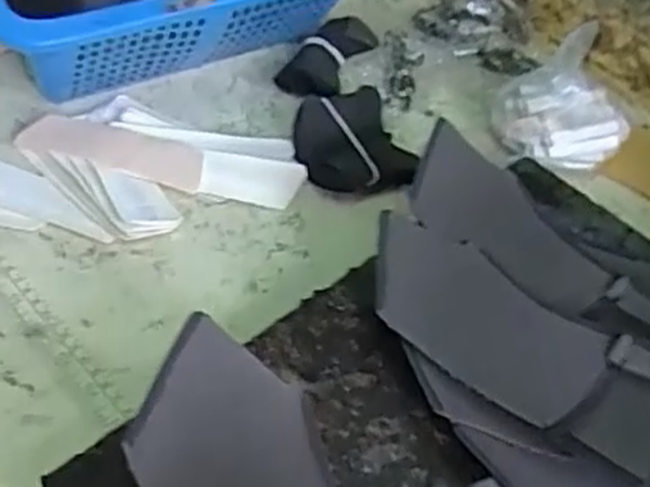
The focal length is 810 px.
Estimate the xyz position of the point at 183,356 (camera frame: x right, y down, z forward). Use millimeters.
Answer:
(-57, 46, 326)

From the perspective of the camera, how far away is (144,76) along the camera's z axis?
22.62 inches

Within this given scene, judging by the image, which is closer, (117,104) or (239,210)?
(239,210)

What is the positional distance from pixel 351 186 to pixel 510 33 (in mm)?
227

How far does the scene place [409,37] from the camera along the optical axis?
2.054ft

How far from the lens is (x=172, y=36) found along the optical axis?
1.724 ft

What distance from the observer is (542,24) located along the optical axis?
0.691 metres

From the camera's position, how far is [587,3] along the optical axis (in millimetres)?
649

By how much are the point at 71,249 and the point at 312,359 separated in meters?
0.167

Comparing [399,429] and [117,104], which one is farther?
[117,104]

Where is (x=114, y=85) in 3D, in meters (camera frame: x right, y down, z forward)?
(-0.147, -0.111, 0.566)

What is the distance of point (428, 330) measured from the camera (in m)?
0.405

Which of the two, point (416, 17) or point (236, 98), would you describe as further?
point (416, 17)

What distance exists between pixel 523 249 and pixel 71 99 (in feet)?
1.060

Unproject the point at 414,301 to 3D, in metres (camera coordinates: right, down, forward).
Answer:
(0.046, 0.030, 0.413)

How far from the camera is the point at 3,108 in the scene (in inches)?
21.79

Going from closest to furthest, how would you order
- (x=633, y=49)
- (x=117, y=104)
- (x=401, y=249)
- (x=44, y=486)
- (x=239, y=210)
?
(x=44, y=486)
(x=401, y=249)
(x=239, y=210)
(x=117, y=104)
(x=633, y=49)

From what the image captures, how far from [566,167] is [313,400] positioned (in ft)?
0.860

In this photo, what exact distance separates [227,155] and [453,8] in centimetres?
25.3

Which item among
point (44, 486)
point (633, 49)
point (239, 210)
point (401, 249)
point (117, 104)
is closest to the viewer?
point (44, 486)

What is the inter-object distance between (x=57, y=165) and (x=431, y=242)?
24.7cm

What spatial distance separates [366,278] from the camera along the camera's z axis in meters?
0.454

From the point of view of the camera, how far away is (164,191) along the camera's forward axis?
1.674 feet
